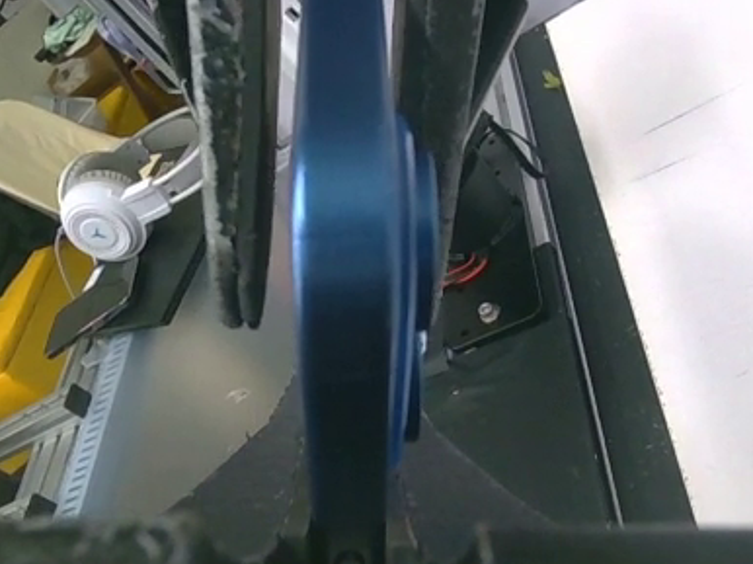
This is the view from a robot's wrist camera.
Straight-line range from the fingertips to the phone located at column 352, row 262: 3.8 inches.
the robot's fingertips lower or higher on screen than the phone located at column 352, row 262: Lower.
